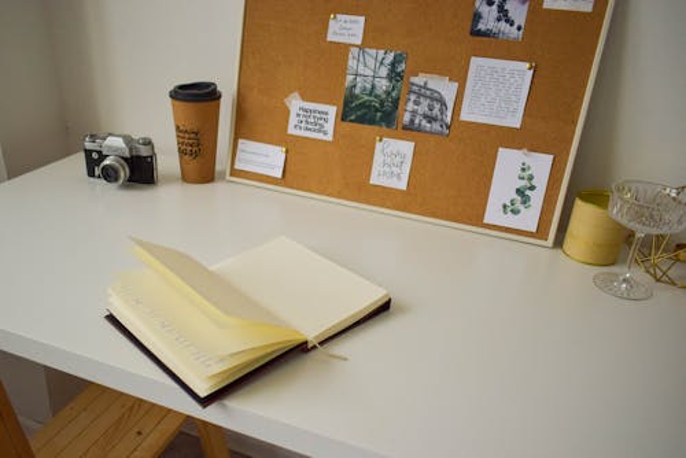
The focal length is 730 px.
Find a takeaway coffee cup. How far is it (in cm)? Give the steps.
Pixel: (196, 129)
Endpoints: (195, 82), (198, 181)
Span in pixels = sqrt((198 - 195)**2 + (181 - 82)**2) = 99 px
Actual span ~ 15.1 cm
Depth = focal length * actual span / span in pixels = 730 * 15.1 / 99 = 111.3 cm
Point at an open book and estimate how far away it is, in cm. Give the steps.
Pixel: (236, 309)
Endpoints: (110, 320), (387, 295)
Span in pixels = sqrt((387 - 110)**2 + (320 - 295)**2) = 278 px
Actual span ~ 31.2 cm
Depth = focal length * actual span / span in pixels = 730 * 31.2 / 278 = 81.9 cm
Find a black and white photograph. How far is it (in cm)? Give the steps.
Pixel: (373, 87)
Endpoints: (368, 124), (379, 50)
Span in pixels = sqrt((379 - 368)**2 + (124 - 50)**2) = 75 px
Actual span ~ 11.0 cm
Depth = focal length * actual span / span in pixels = 730 * 11.0 / 75 = 107.1 cm
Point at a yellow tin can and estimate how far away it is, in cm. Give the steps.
Pixel: (593, 231)
Endpoints: (589, 189), (597, 265)
Span in pixels = sqrt((597 - 589)**2 + (265 - 189)**2) = 76 px
Actual span ~ 10.3 cm
Depth = focal length * actual span / span in pixels = 730 * 10.3 / 76 = 98.9 cm
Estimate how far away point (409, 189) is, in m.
1.079
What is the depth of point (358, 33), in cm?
106.1
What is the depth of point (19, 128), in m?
1.225
